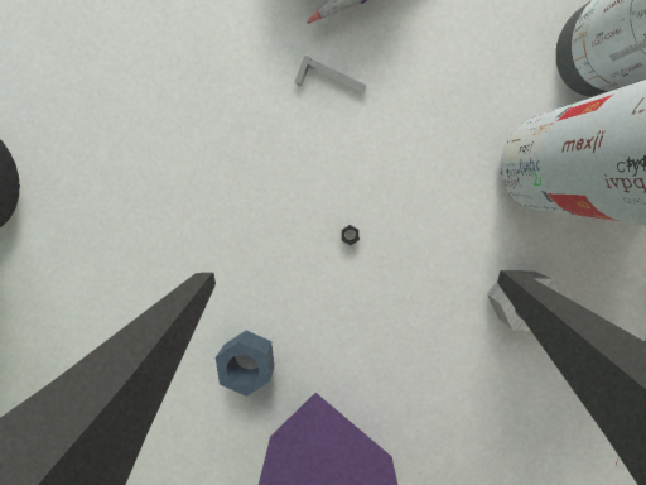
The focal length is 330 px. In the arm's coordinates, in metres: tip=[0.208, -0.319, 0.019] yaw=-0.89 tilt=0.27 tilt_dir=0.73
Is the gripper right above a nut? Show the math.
Nut: pixel (353, 240)
Where the gripper would land: (344, 231)
Offset right in the picture ≈ 0.006 m
Offset up in the picture ≈ -0.006 m
Picture right, in the arm's axes = (cos(yaw), sin(yaw)) = (cos(-0.89), sin(-0.89)) = (0.629, -0.777)
Picture up, in the arm's axes = (-sin(yaw), cos(yaw)) = (0.777, 0.629)
Move = offset right * picture right + offset up * picture up = 0.006 * (0.629, -0.777) + (-0.006) * (0.777, 0.629) = (-0.001, -0.008) m
Target = tip + move = (0.208, -0.319) + (-0.001, -0.008) = (0.207, -0.327) m
Length of the move = sqrt((-0.001)^2 + (-0.008)^2) = 0.008 m
Lined up (within 0.02 m)? 0.008 < 0.02, so yes
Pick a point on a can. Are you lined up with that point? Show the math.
Can: pixel (583, 158)
Where the gripper would land: (344, 231)
Offset right in the picture ≈ 0.108 m
Offset up in the picture ≈ 0.045 m
Picture right, in the arm's axes = (cos(yaw), sin(yaw)) = (cos(-0.89), sin(-0.89)) = (0.629, -0.777)
Picture up, in the arm's axes = (-sin(yaw), cos(yaw)) = (0.777, 0.629)
Move = offset right * picture right + offset up * picture up = 0.108 * (0.629, -0.777) + 0.045 * (0.777, 0.629) = (0.103, -0.056) m
Target = tip + move = (0.208, -0.319) + (0.103, -0.056) = (0.311, -0.375) m
Length of the move = sqrt(0.103^2 + (-0.056)^2) = 0.117 m
Lined up (within 0.02 m)? 0.117 >= 0.02, so no
